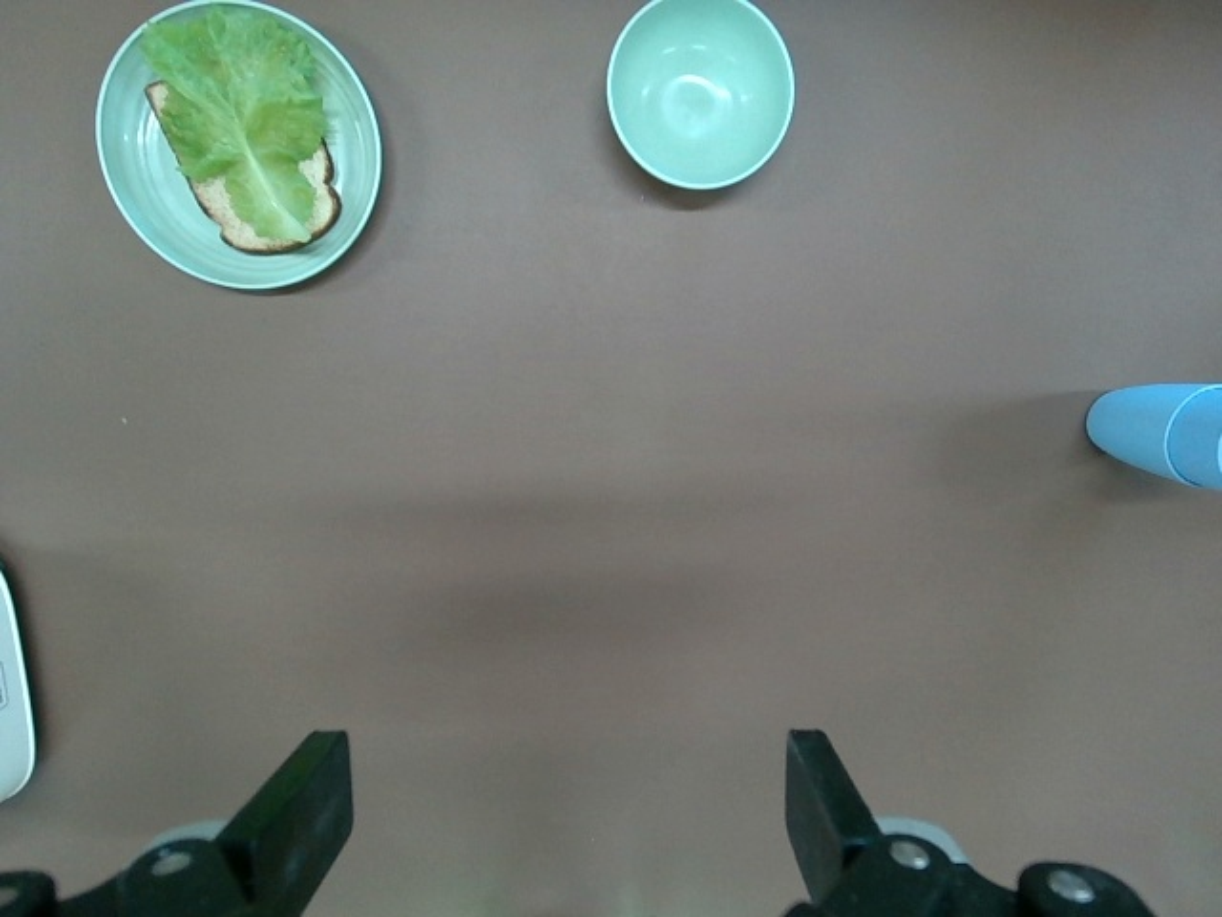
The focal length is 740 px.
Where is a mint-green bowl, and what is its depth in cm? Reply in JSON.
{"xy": [701, 67], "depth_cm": 55.3}
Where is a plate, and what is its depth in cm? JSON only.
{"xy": [155, 199], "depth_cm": 54.5}
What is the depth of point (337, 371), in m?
0.59
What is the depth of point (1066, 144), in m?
0.60
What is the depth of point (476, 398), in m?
0.60
